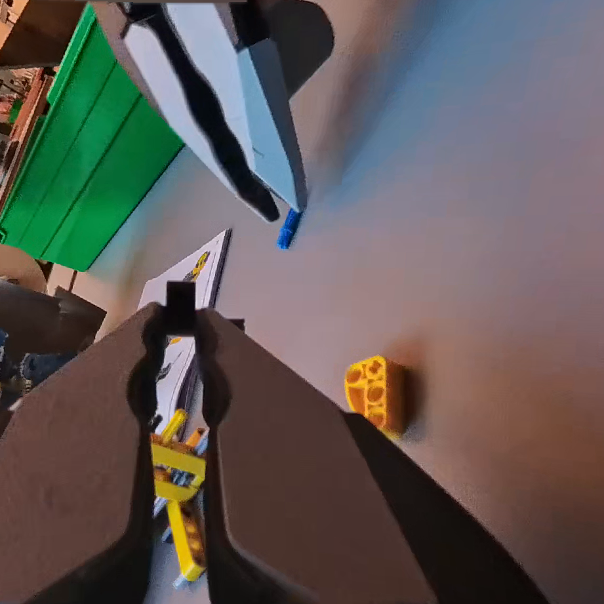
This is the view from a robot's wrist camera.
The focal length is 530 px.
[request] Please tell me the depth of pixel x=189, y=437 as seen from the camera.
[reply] 240 millimeters
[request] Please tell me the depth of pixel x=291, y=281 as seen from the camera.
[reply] 229 millimeters
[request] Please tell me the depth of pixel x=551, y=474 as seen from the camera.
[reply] 123 millimeters
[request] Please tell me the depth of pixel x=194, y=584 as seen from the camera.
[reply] 191 millimeters
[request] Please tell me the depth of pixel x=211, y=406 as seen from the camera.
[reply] 107 millimeters
